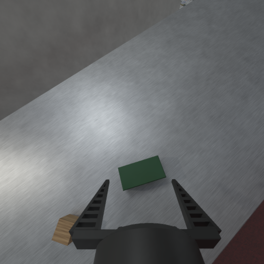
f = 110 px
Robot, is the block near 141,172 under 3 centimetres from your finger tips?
Nope.
